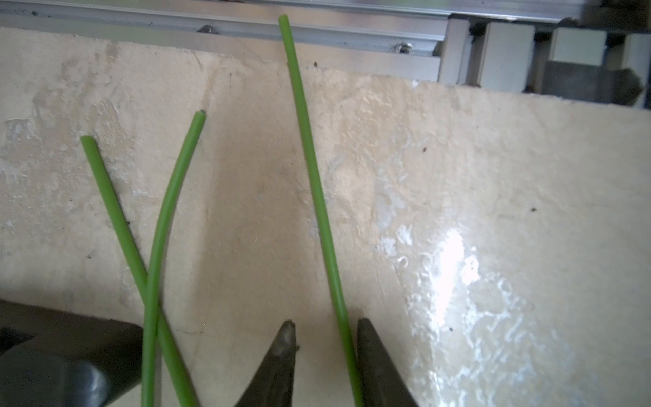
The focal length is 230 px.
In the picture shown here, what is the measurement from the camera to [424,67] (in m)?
0.118

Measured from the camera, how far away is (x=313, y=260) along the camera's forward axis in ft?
0.337

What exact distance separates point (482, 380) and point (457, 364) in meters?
0.011

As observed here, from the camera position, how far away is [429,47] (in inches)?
4.80

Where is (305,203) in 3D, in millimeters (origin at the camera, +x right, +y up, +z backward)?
(-8, 0, -105)

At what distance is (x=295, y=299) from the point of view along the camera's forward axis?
0.103 m

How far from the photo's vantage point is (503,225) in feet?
0.306

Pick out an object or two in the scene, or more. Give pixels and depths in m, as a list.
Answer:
- tulip stem [316,183]: 0.103 m

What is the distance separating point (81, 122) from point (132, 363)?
12.1 centimetres

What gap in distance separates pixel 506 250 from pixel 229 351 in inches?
5.02

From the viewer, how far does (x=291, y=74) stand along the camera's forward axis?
10.8 centimetres

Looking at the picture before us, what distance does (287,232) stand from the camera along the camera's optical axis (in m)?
0.105

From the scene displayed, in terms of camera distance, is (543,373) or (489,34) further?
(489,34)

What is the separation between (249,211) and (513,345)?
0.122 meters

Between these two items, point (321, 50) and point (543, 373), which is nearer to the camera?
point (543, 373)

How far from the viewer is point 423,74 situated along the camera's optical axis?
4.62 inches

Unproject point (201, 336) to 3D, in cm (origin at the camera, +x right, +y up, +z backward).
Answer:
(-5.8, -5.9, -10.8)

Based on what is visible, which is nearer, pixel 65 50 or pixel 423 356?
pixel 423 356
